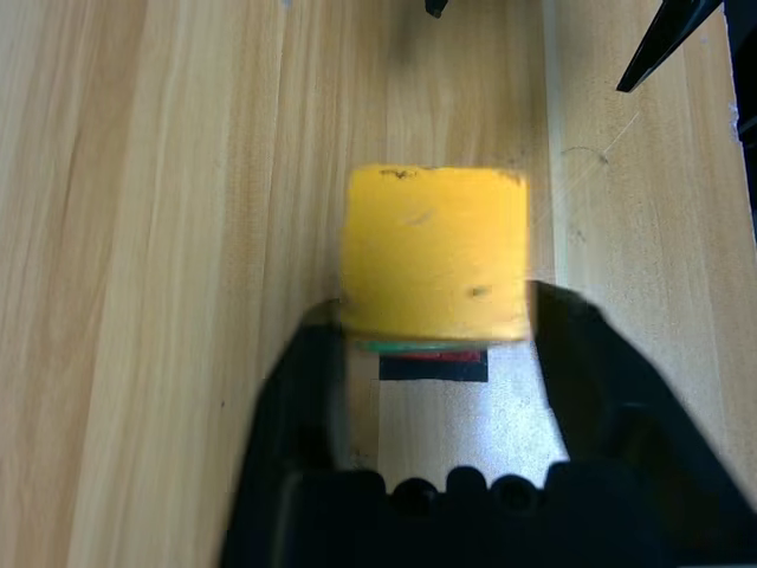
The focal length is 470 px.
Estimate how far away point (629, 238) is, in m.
0.221
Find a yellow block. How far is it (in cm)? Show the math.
Position in the image: (434, 243)
Edge pixels: (433, 339), (436, 169)
Apparent size = sqrt((436 - 433)^2 + (339 - 169)^2) = 170 px
True size ≈ 3.8 cm
Depth = focal length * true size / apparent size = 470 * 3.8 / 170 = 10.5 cm
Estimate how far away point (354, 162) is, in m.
0.241
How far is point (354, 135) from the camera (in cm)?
24.4
